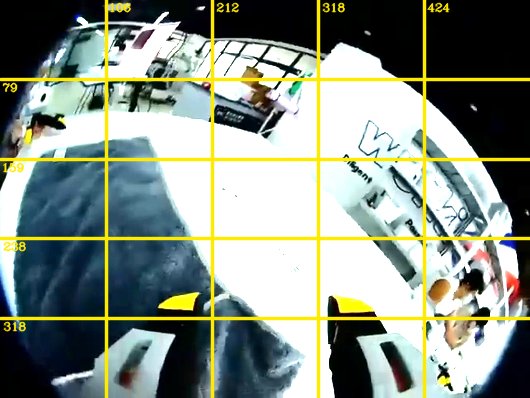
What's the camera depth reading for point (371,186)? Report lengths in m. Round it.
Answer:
Approximately 2.02 m.
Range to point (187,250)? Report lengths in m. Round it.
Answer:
About 0.22 m from the camera.
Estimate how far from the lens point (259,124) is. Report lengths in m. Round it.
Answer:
Estimated at 2.32 m.
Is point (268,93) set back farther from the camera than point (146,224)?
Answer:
Yes.
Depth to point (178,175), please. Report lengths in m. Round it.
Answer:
About 0.33 m.
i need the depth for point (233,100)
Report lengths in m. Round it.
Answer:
1.75 m.
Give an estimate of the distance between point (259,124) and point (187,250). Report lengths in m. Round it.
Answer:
About 2.50 m apart.
